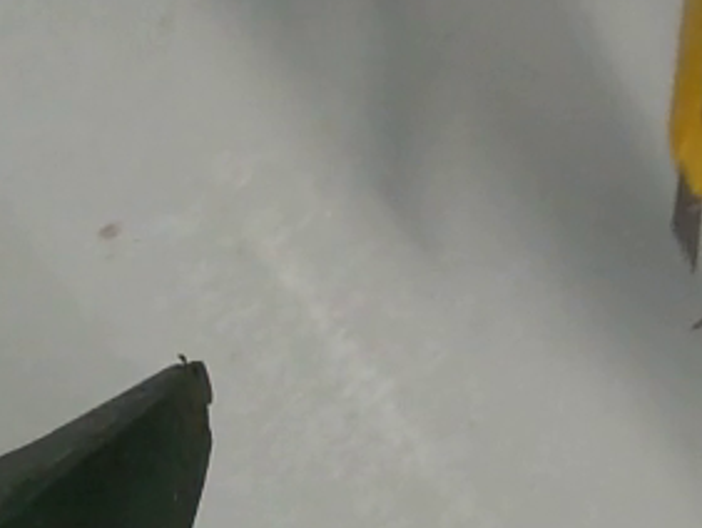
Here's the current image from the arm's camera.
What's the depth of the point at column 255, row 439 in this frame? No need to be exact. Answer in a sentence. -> The z-distance from the camera to the point at column 255, row 439 is 28 cm.
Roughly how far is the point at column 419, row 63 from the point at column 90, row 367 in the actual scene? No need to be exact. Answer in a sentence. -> Measured point to point, the point at column 419, row 63 and the point at column 90, row 367 are 13 cm apart.
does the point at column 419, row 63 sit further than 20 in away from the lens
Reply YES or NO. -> NO
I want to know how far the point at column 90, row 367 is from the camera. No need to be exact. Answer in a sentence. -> The distance between the lens and the point at column 90, row 367 is 26 cm.
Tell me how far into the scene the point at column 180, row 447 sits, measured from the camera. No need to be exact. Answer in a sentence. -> The range from the camera to the point at column 180, row 447 is 14 cm.
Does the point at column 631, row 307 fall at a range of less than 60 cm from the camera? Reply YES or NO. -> YES
